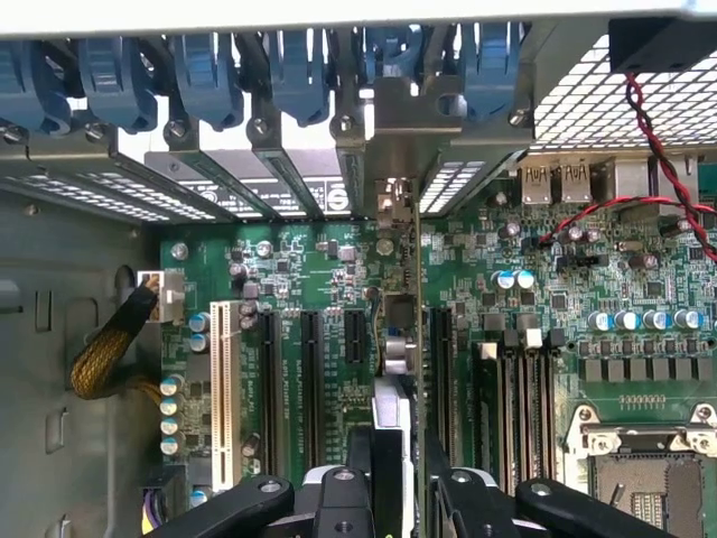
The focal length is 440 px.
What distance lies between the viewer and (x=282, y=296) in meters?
0.215

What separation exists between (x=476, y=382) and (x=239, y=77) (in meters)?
0.168

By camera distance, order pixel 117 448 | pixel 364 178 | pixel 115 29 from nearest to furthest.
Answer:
pixel 115 29, pixel 364 178, pixel 117 448

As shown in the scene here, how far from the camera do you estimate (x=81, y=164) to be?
0.112 metres

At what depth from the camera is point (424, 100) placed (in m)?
0.103

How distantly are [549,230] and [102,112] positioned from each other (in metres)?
0.190

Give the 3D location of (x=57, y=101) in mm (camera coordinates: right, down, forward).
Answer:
(-69, -40, 100)

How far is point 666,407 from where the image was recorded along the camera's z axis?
20.8cm

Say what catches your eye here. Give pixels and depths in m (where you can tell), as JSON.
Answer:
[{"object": "gpu", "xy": [396, 335]}, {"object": "green motherboard", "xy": [326, 259], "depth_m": 0.216}]

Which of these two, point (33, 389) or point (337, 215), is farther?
point (337, 215)

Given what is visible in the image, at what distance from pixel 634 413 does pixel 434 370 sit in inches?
3.87

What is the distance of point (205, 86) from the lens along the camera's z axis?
92 mm

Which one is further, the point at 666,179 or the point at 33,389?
the point at 666,179

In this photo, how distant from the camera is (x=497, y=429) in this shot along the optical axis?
0.669 ft

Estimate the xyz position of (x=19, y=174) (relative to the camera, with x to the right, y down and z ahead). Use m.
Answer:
(-0.091, -0.027, 0.117)

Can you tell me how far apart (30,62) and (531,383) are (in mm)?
213

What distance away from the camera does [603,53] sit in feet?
0.341

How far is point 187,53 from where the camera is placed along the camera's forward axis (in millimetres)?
90
